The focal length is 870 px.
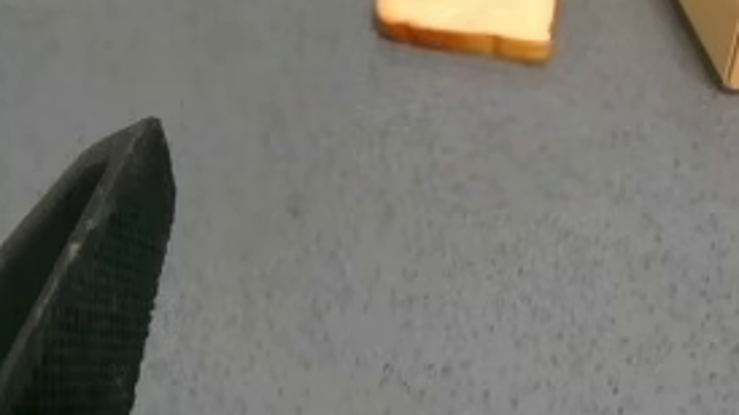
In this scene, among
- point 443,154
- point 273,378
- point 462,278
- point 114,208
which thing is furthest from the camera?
point 443,154

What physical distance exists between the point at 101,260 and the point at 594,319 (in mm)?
243

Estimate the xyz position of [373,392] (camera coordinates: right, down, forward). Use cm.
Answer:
(0.2, 6.2, 29.8)

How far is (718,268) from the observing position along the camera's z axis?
32.0cm

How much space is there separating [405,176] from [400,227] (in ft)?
0.10

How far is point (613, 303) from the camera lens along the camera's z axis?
31.4 cm

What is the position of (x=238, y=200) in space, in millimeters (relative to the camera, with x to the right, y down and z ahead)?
(-53, -3, 366)

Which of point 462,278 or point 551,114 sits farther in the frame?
point 551,114

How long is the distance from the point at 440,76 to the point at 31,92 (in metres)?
0.20

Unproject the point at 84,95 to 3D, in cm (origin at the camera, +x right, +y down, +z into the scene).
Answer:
(-13.5, -5.4, 42.5)

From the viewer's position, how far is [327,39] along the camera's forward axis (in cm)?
44.0

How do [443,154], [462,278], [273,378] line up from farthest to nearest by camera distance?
[443,154] > [462,278] > [273,378]

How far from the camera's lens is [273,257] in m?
0.34

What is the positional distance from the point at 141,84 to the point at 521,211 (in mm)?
198

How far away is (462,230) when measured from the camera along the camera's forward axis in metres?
0.34

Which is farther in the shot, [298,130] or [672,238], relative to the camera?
[298,130]

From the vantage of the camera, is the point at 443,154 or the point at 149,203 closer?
the point at 149,203

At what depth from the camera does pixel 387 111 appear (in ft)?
1.30

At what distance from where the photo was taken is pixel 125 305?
10.2 centimetres

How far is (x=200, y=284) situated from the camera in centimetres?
33.8

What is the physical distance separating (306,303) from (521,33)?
179 mm

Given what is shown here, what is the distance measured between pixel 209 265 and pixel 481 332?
10.9cm

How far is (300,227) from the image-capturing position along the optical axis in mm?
354
